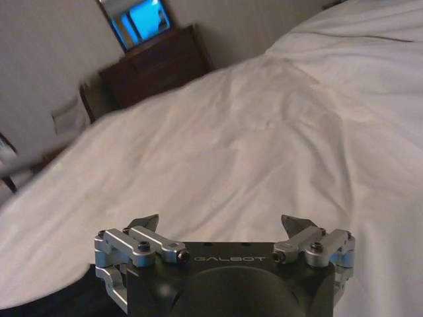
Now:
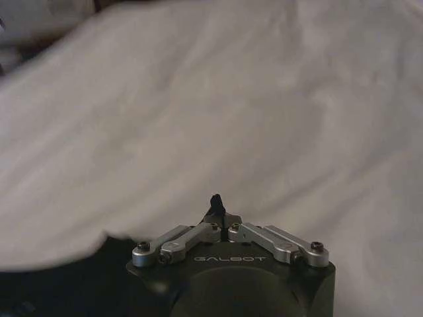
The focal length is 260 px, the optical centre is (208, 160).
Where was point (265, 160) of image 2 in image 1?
[197, 195]
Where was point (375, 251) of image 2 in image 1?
[255, 229]
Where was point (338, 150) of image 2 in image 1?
[241, 176]
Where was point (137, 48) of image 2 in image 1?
[117, 143]
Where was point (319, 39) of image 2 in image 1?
[238, 106]
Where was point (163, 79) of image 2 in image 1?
[135, 160]
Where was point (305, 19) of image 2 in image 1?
[233, 94]
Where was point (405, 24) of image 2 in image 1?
[291, 84]
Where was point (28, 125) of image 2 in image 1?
[38, 216]
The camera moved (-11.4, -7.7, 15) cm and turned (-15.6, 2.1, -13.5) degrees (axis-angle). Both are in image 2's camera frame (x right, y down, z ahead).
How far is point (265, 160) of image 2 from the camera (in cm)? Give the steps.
Match in image 1: (197, 195)
Lens distortion: small
Without the rotation = (197, 195) rotated by (15.6, -2.1, 13.5) degrees = (188, 120)
Parallax in x = 188 - 265 = -77 px
Pixels from centre = 188 - 208 = -20 px
Depth = (focal length * move right - pixels from centre * move ahead) / parallax = (260 * (-11.4) - (-20) * 15) / (-77) = (-2964 - (-300)) / (-77) = -2664 / (-77) = 34.6 cm
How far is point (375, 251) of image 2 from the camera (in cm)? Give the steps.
Match in image 1: (255, 229)
Lens distortion: small
Without the rotation = (255, 229) rotated by (15.6, -2.1, 13.5) degrees = (235, 165)
Parallax in x = 235 - 375 = -140 px
Pixels from centre = 235 - 208 = 27 px
Depth = (focal length * move right - pixels from centre * move ahead) / parallax = (260 * (-11.4) - 27 * 15) / (-140) = (-2964 - 405) / (-140) = -3369 / (-140) = 24.1 cm
